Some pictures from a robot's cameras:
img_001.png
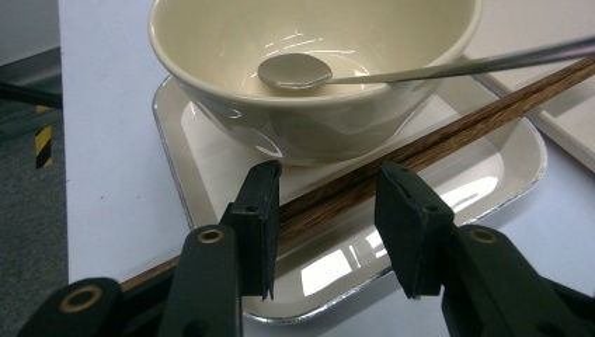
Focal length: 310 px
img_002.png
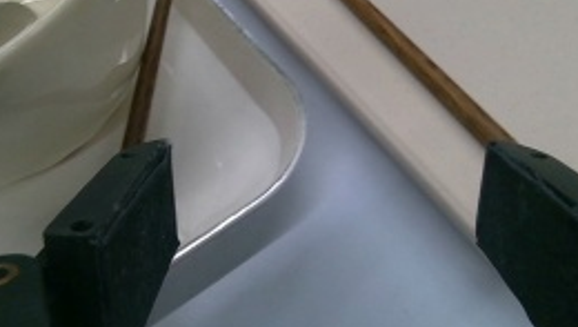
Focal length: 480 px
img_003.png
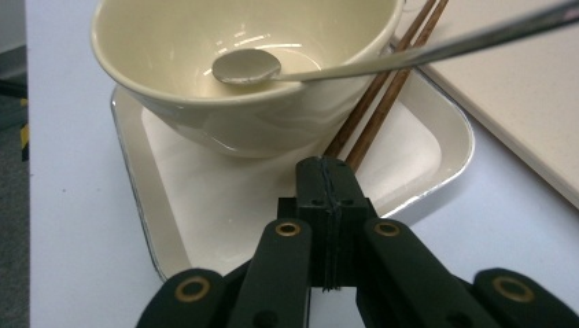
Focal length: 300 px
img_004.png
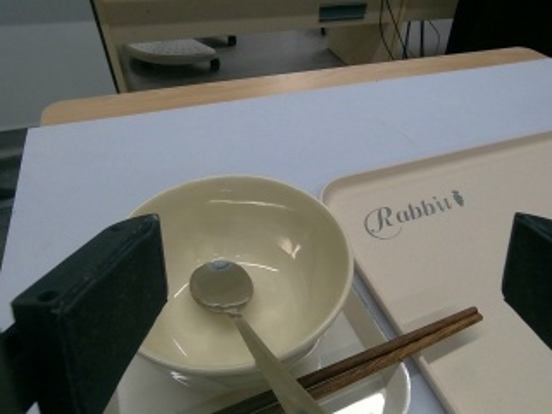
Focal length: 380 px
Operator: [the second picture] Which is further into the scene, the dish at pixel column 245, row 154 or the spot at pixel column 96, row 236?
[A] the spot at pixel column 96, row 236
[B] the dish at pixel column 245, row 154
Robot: B
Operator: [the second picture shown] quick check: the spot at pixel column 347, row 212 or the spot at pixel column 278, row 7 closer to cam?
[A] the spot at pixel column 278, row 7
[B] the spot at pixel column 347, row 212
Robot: B
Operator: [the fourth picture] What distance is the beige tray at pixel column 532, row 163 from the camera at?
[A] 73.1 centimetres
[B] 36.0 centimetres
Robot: B
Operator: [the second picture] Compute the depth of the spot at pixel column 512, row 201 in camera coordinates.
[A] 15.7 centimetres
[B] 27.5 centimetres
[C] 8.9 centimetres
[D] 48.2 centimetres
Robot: C
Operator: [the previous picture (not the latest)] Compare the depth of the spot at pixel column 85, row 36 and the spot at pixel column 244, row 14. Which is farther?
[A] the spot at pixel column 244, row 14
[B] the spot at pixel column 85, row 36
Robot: B
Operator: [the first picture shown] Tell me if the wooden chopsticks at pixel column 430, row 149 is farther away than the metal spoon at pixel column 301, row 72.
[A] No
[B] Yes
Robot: A
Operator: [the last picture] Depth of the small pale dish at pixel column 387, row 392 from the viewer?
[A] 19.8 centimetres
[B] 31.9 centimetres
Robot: A
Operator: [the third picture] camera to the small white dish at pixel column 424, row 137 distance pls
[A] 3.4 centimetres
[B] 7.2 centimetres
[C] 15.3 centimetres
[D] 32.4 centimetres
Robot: C
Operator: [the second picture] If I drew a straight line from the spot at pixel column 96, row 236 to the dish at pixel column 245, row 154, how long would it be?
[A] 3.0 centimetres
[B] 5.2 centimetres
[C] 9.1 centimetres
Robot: C
